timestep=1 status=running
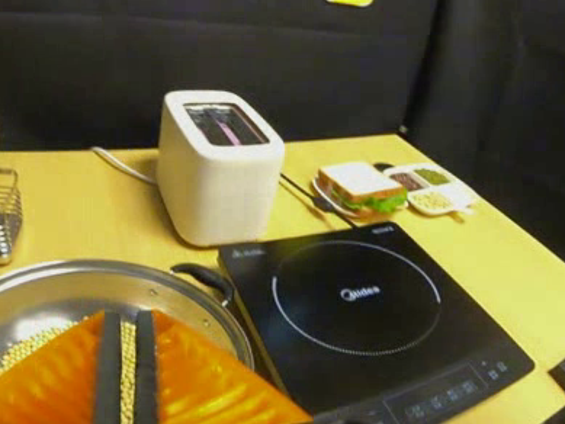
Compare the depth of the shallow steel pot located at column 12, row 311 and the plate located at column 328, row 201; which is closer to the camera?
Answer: The shallow steel pot.
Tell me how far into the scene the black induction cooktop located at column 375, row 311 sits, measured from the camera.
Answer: 49.0cm.
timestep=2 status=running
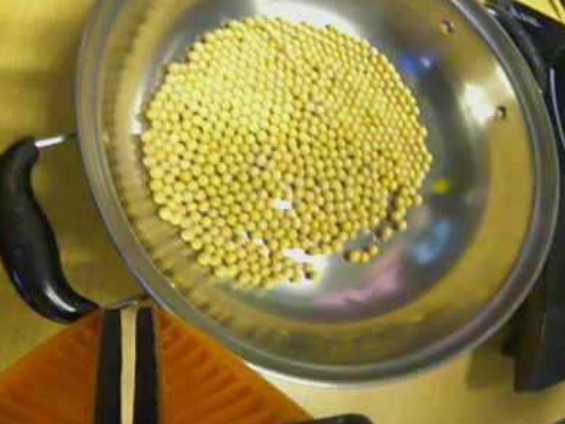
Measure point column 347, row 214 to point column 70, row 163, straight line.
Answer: 15.3cm.
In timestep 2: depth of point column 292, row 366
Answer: 18.7cm.
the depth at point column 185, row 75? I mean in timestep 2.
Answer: 24.0cm.
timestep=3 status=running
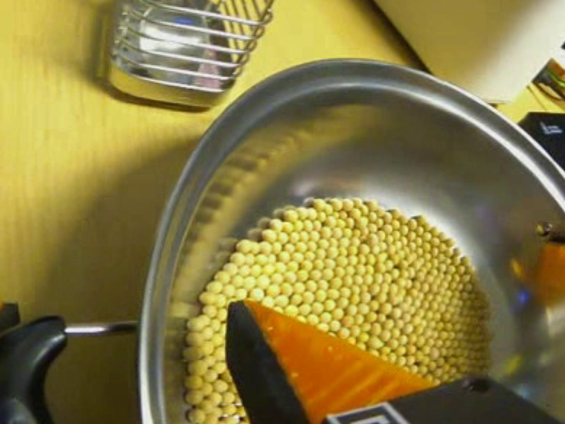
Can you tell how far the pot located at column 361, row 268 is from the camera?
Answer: 23.4cm.
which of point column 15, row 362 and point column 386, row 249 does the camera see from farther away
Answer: Point column 386, row 249.
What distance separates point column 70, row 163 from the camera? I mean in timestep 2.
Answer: 21.5cm.
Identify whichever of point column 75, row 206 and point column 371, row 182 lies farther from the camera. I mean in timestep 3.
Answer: Point column 371, row 182.
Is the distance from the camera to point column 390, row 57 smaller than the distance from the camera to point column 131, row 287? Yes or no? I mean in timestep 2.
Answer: No.
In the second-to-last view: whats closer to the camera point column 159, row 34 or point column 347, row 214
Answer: Point column 159, row 34.
